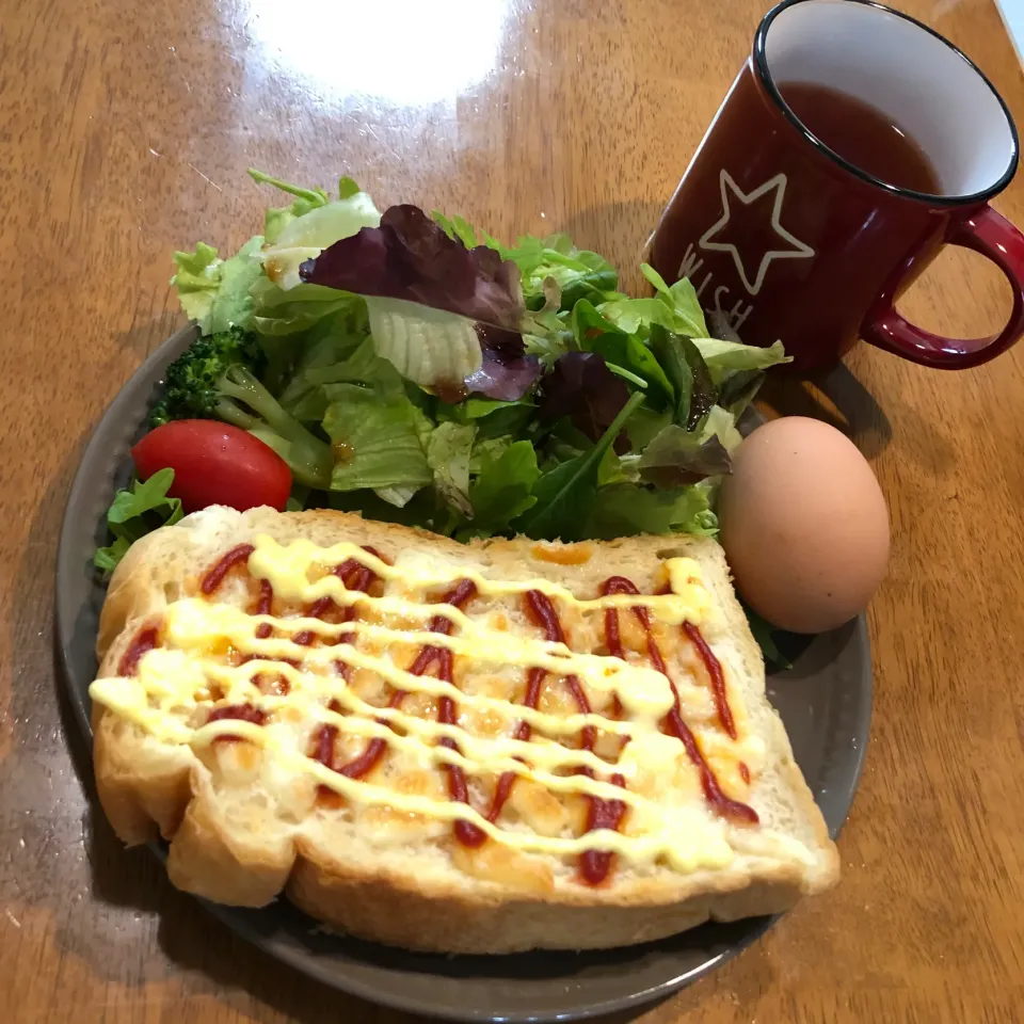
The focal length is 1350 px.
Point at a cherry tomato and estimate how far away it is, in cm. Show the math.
Position in the image: (214, 464)
Edge pixels: (136, 445), (289, 485)
Apparent size = √((289 - 136)² + (485 - 445)²) = 158 px
Physical size ≈ 3.8 cm
Depth = focal length × physical size / apparent size = 1350 × 3.8 / 158 = 32.5 cm
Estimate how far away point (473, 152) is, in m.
0.424
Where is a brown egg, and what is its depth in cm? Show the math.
Position in the image: (803, 525)
Edge pixels: (784, 418), (820, 632)
Apparent size = √((820 - 784)² + (632 - 418)²) = 217 px
Physical size ≈ 5.4 cm
Depth = focal length × physical size / apparent size = 1350 × 5.4 / 217 = 33.6 cm
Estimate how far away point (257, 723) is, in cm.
28.3
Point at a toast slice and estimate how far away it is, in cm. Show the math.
Position in the image: (448, 732)
Edge pixels: (101, 673), (811, 796)
Apparent size = √((811 - 101)² + (796 - 673)²) = 721 px
Physical size ≈ 15.6 cm
Depth = focal length × physical size / apparent size = 1350 × 15.6 / 721 = 29.2 cm
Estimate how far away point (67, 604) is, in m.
0.302
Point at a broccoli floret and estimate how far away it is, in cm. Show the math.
Position in the image: (241, 402)
Edge pixels: (181, 355), (329, 468)
Apparent size = √((329 - 181)² + (468 - 355)²) = 186 px
Physical size ≈ 4.7 cm
Depth = focal length × physical size / apparent size = 1350 × 4.7 / 186 = 34.1 cm
